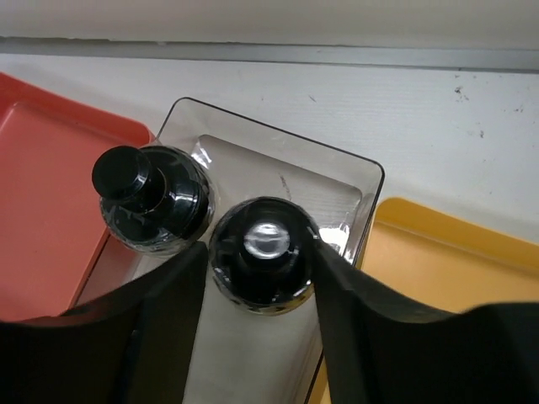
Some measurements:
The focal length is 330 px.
**Is the red tray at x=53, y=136 within a radius of 20 inches around the gripper fingertips?**
Yes

